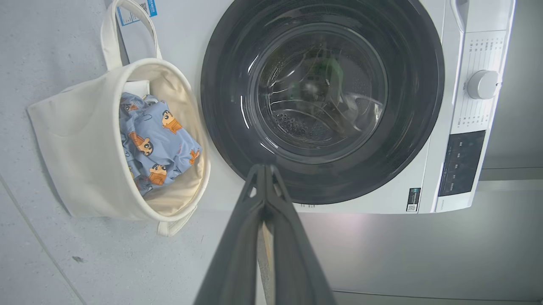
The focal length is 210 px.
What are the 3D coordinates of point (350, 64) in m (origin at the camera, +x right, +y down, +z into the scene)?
(0.164, -0.174, 0.433)

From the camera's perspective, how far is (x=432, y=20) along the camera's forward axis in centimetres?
34.5

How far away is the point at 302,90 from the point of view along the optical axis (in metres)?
0.480

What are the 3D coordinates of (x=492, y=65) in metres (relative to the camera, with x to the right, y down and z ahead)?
(0.444, -0.166, 0.396)

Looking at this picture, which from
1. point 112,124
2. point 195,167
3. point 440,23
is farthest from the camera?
point 195,167

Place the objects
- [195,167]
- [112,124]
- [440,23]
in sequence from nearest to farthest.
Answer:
1. [112,124]
2. [440,23]
3. [195,167]

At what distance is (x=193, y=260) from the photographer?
807 millimetres

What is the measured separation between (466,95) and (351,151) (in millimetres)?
261

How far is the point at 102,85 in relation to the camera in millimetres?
274

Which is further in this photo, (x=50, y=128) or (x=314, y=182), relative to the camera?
(x=314, y=182)

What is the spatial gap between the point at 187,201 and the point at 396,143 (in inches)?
17.91

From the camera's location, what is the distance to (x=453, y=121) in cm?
43.7

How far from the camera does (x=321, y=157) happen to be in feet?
1.663

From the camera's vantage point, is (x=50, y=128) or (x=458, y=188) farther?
(x=458, y=188)

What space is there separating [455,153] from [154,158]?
0.627m

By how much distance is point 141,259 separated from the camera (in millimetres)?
577

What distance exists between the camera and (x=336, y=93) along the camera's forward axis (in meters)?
0.462

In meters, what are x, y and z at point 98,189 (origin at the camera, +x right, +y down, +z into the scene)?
(-0.272, 0.067, 0.319)

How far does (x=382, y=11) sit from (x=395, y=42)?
2.36 inches

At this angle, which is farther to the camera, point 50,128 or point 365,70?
point 365,70

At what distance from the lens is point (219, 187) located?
59.7 cm

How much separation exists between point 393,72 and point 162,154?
45.9 cm

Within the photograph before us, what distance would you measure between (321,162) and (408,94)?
0.225m
